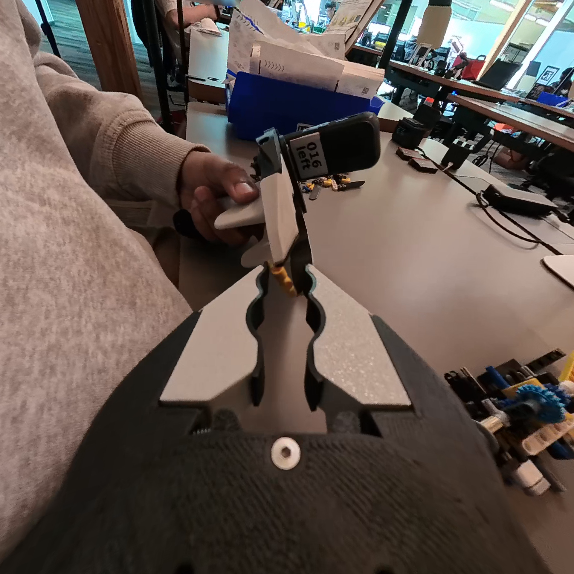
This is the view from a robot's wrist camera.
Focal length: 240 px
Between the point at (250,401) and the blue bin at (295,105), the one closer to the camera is the point at (250,401).
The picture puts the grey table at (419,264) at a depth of 12 inches.
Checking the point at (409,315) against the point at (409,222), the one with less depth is the point at (409,315).
